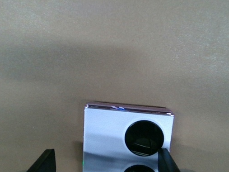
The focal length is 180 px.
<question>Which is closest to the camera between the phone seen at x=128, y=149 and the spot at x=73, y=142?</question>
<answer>phone seen at x=128, y=149</answer>
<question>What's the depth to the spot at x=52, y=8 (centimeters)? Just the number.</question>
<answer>14.8</answer>
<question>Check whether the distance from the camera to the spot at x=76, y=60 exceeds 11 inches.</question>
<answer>No.</answer>
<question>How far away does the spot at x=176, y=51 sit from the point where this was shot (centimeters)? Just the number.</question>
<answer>14.1</answer>
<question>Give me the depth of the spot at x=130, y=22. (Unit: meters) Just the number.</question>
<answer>0.142</answer>
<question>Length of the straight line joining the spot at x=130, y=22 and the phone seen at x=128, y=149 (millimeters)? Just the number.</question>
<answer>103</answer>
